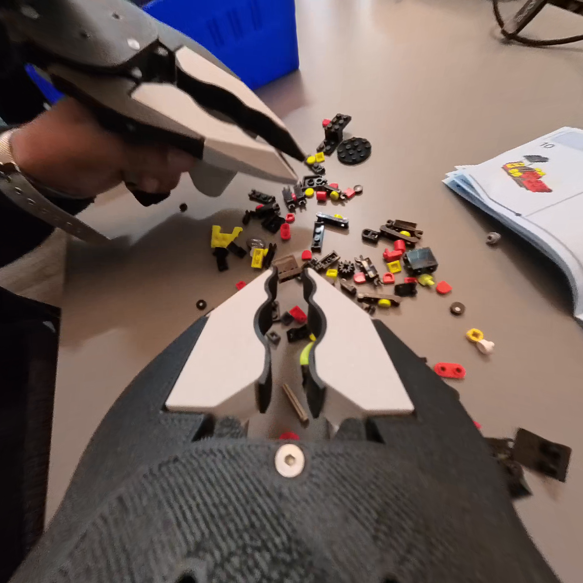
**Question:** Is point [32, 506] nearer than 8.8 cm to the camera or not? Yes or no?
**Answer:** no

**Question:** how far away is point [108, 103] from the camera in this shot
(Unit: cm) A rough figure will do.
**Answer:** approx. 12 cm

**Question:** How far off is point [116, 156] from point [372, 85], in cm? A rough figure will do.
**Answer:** approx. 27 cm

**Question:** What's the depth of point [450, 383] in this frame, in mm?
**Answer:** approx. 146 mm

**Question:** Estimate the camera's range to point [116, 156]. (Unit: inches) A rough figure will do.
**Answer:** approx. 6 in

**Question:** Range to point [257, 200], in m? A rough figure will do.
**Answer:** approx. 0.24 m

